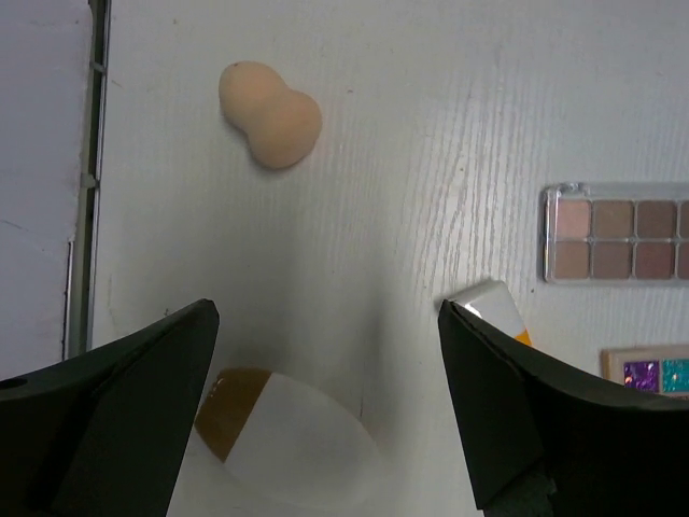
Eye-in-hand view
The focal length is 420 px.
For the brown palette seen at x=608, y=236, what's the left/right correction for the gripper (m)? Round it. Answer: right: 0.14 m
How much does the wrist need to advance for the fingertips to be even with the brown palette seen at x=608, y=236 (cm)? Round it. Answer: 7 cm
